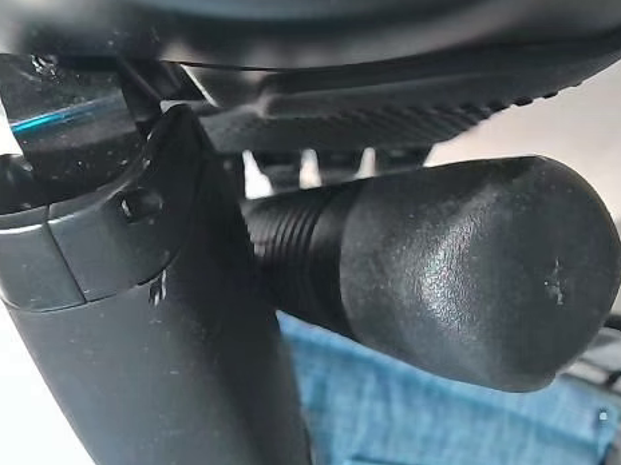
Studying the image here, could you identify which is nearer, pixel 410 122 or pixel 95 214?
pixel 95 214

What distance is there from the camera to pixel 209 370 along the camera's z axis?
65 millimetres

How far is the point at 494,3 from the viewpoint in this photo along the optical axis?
52 millimetres

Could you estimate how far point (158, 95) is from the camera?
0.061 meters

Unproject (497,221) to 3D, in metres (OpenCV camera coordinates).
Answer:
(0.028, -0.002, 0.063)

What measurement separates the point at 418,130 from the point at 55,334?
7.2cm

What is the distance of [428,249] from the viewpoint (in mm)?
65

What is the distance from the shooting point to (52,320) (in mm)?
57

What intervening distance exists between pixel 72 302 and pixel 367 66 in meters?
0.053

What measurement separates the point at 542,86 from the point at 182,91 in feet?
0.178

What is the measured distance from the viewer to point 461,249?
0.063 metres

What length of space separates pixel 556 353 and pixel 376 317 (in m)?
0.029

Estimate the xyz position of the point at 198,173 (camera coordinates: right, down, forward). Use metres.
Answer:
(-0.018, -0.009, 0.064)

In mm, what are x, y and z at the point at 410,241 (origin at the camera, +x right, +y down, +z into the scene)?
(16, 2, 68)

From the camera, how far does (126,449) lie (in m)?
0.067

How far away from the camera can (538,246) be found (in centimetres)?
6.5

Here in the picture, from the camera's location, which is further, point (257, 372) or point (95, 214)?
point (257, 372)

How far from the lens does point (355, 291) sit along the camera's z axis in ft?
0.245

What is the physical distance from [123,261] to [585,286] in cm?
7.2
